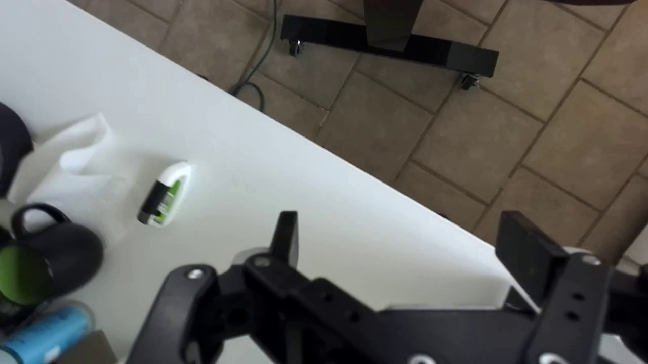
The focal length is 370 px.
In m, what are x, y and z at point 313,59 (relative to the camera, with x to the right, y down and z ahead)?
(-0.041, -0.421, 1.261)

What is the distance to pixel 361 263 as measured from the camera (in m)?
0.53

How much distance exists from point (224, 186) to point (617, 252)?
1.35m

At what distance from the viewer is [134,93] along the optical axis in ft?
1.78

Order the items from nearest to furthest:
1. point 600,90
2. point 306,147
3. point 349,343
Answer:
point 349,343
point 306,147
point 600,90

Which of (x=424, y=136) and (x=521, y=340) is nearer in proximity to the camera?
(x=521, y=340)

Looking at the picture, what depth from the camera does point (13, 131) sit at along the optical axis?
1.803ft

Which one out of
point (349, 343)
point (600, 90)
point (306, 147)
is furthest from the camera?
point (600, 90)

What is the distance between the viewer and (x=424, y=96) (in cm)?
123.6

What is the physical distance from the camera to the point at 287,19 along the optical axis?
3.866 feet

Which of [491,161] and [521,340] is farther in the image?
[491,161]

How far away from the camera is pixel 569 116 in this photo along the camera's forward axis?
1.19m

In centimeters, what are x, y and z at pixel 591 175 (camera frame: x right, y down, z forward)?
(86.7, -2.6, 121.5)

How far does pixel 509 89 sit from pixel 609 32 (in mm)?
329

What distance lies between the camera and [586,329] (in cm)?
8.0

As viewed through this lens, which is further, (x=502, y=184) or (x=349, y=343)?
(x=502, y=184)

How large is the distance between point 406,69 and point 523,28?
375mm

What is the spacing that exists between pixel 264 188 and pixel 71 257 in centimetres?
28.0

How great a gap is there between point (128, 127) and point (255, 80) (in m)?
0.79

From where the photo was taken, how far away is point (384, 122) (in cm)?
126.3

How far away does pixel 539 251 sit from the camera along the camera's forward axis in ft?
0.42

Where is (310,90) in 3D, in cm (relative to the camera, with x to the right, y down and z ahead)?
(-5.4, -32.2, 127.7)

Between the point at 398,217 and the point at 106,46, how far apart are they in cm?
48.5
